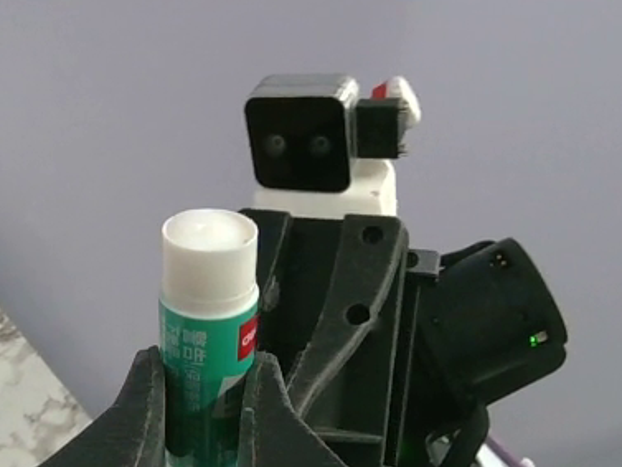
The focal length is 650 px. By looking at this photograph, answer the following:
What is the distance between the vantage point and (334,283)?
214mm

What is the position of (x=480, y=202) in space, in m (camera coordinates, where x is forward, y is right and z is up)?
(0.700, 0.175, 0.031)

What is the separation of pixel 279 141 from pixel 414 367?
129 millimetres

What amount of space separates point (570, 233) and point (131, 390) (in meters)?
0.66

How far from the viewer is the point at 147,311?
2.471 feet

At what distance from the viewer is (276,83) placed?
0.26 metres

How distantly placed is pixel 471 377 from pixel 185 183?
0.47 m

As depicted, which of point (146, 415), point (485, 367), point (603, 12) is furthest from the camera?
point (603, 12)

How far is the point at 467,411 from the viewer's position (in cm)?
31.9

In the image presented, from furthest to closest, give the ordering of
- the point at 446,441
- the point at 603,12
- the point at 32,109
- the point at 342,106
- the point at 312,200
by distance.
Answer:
1. the point at 32,109
2. the point at 603,12
3. the point at 446,441
4. the point at 312,200
5. the point at 342,106

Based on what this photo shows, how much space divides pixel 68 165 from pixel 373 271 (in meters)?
0.59

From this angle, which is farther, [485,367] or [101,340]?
[101,340]

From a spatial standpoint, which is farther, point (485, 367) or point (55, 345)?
point (55, 345)

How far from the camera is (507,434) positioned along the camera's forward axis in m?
0.77

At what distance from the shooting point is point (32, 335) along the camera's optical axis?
0.77 metres

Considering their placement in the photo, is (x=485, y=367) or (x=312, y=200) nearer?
(x=312, y=200)

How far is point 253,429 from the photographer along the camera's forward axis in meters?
0.10

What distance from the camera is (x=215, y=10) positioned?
2.184 ft

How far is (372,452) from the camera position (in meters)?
0.20

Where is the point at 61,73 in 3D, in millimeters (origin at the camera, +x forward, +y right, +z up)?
(690, -270, 173)

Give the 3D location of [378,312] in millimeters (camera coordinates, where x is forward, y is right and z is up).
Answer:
(214, 22, -26)

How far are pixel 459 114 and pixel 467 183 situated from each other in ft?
0.23

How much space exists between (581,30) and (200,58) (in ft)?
1.21
